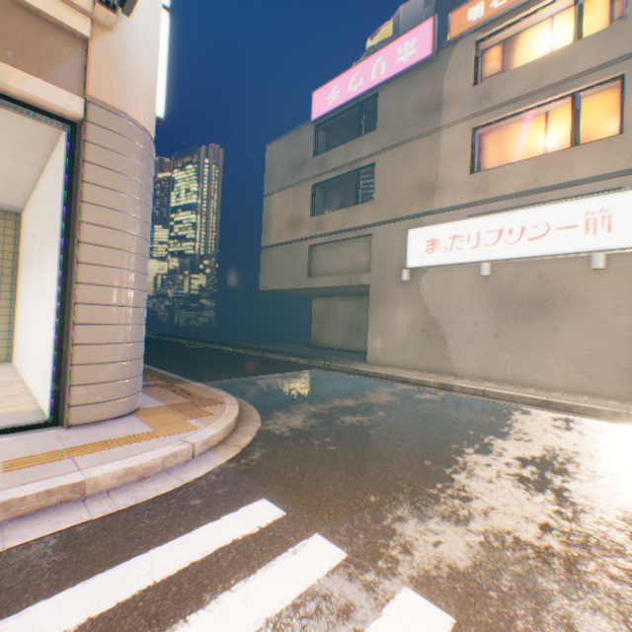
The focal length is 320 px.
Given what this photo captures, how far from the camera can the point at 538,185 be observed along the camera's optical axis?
365 inches

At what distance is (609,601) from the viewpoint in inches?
84.3

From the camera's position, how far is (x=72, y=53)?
423 centimetres

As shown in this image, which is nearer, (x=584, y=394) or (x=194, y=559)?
(x=194, y=559)

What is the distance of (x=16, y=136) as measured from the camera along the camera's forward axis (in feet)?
17.0

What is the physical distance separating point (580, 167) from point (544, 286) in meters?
3.32

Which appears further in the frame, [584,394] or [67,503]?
[584,394]

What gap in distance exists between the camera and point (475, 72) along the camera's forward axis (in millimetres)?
10742

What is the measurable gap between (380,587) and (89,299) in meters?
4.70

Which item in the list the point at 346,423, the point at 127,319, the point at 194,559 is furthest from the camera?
the point at 346,423

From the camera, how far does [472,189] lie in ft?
34.5

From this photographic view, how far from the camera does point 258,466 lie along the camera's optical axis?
388 centimetres

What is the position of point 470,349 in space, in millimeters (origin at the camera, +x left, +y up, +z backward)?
(-5059, -1083, -10344)

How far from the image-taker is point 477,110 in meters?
10.5

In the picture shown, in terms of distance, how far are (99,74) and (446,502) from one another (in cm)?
697

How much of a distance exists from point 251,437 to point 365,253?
10.5m

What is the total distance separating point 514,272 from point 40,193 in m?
12.4

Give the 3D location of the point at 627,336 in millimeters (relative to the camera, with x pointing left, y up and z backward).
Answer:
(-7749, -503, -7859)

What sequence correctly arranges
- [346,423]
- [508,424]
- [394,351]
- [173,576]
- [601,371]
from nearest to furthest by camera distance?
[173,576] → [346,423] → [508,424] → [601,371] → [394,351]

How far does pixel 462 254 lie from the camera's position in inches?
410

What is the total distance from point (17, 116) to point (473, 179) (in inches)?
449

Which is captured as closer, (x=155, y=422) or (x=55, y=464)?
(x=55, y=464)

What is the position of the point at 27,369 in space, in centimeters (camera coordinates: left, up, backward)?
(654, -122, -716)
